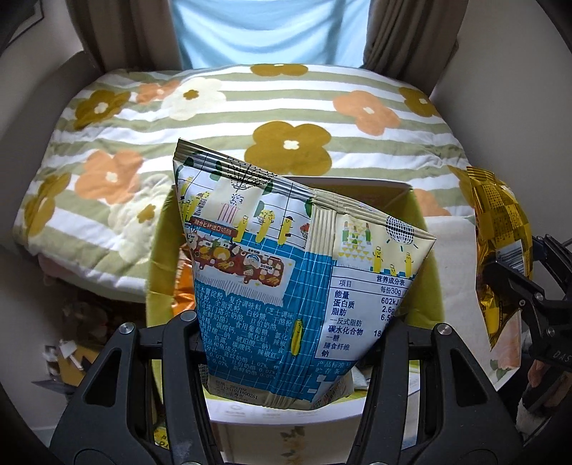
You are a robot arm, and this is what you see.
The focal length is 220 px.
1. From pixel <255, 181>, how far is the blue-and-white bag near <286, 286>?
About 3.9 cm.
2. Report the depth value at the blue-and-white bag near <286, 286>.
Maybe 6.8 cm.
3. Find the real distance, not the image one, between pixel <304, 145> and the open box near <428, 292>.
About 57.2 cm, straight-line.
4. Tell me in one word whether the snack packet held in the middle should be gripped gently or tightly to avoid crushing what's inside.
Gently
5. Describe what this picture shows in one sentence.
A black gripper holds a blue and white packet with Chinese text above an open yellow-sided box, with a second robot gripper by a gold packet on the right and a flower-patterned bed behind.
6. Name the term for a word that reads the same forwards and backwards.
A palindrome
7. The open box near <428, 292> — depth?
That's 21.5 cm.
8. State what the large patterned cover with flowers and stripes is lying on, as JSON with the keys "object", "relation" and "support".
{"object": "flowered striped cover", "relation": "on", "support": "bed"}
